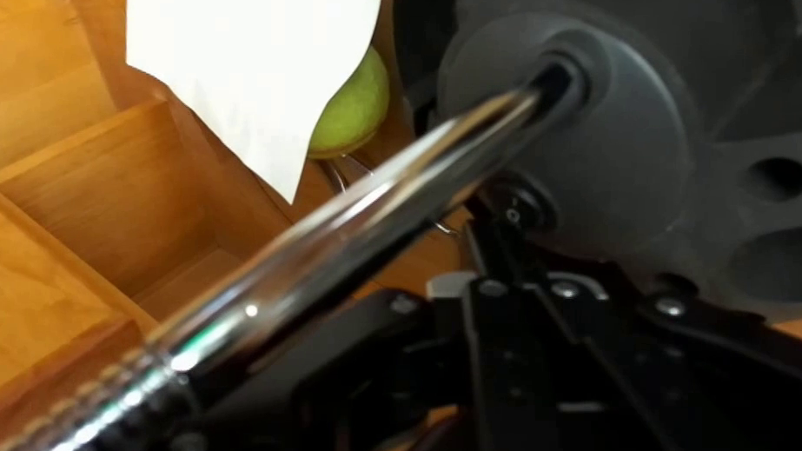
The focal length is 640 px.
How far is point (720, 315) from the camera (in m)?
0.12
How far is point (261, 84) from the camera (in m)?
0.29
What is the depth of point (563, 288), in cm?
12.8
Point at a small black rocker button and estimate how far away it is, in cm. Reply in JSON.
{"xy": [520, 209], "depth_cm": 16.7}
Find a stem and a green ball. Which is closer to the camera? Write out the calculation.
Stem: at (350, 226), depth ≈ 10.1 cm
Green ball: at (354, 108), depth ≈ 28.6 cm
Compare the depths: 10.1 < 28.6
Answer: stem
